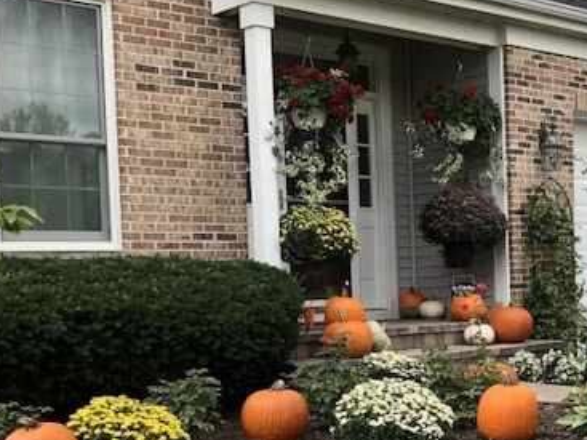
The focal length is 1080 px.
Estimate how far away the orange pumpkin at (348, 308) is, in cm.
907.8
